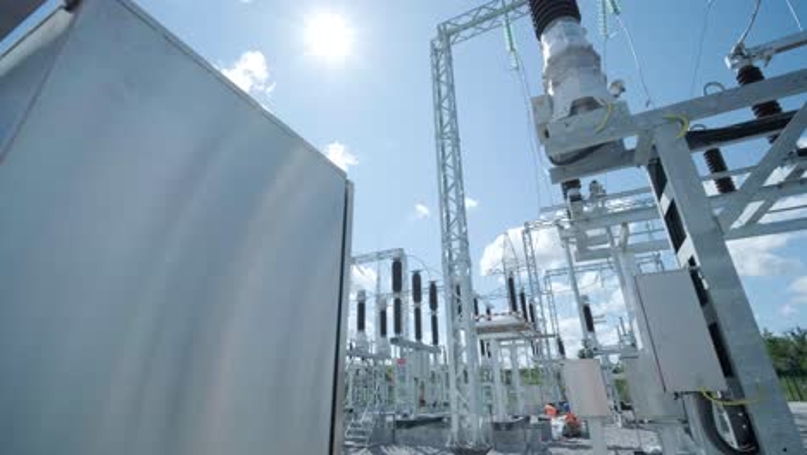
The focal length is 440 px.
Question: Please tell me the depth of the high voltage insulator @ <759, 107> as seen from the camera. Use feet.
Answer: The range from the camera to the high voltage insulator @ <759, 107> is 14.2 ft.

